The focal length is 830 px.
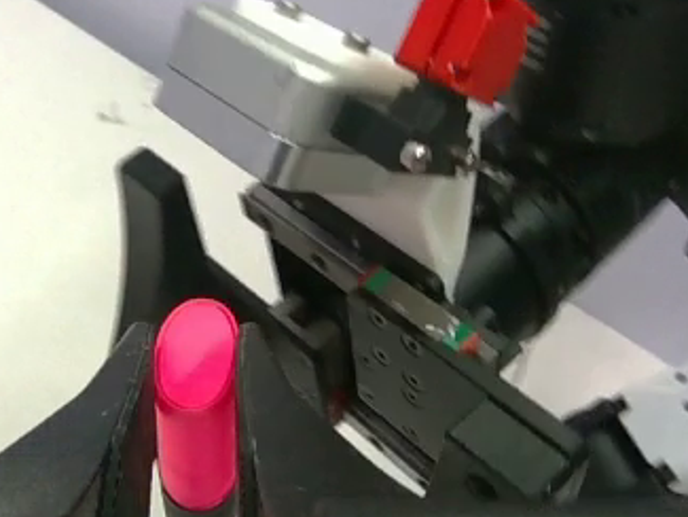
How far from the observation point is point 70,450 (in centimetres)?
8.8

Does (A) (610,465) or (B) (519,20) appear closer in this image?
(B) (519,20)

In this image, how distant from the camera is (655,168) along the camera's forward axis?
0.823 feet

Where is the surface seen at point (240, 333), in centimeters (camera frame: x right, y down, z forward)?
(-1.8, 1.3, 13.8)

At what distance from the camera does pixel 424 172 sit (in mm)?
161

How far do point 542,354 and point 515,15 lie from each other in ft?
2.171

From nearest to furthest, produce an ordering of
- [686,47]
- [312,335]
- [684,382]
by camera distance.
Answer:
1. [686,47]
2. [312,335]
3. [684,382]

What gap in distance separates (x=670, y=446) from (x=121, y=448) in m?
0.473

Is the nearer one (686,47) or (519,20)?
(519,20)

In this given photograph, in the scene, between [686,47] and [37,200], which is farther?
[37,200]

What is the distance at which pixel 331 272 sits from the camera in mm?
204

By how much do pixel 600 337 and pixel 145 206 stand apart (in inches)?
26.86

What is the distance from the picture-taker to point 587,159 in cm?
23.5

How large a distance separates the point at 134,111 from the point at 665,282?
52.5cm

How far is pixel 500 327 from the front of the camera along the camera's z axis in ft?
0.749

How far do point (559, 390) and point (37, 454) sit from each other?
0.709 m

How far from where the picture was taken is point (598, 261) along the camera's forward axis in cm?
25.0

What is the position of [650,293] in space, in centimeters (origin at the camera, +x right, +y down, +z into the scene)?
(28.3, 3.2, 81.3)

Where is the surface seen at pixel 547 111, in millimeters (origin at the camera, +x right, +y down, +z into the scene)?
(50, -37, 215)

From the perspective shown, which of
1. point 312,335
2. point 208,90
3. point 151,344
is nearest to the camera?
point 151,344

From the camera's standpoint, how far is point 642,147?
24.3 centimetres

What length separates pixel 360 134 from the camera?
0.496 feet
